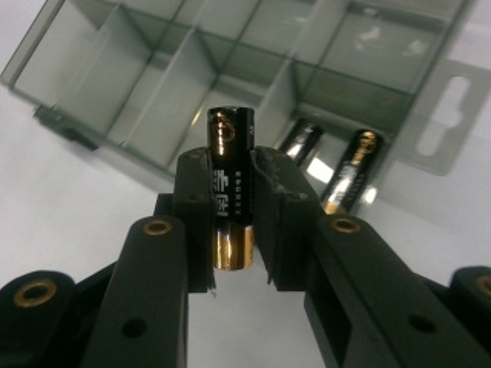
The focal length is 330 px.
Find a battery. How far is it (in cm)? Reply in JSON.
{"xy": [232, 187], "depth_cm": 8.6}
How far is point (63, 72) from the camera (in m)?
0.212
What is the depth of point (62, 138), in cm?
21.6
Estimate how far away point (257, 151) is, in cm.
9.5
